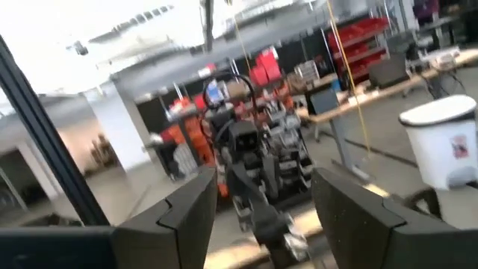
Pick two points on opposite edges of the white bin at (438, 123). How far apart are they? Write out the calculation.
Physical size ≈ 66.5 cm
Edges: (434, 101), (461, 184)
Size in pixels = √((461 − 434)² + (184 − 101)²) = 87 px
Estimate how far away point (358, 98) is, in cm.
222.2
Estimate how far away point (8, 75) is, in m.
0.47
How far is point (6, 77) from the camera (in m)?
0.47
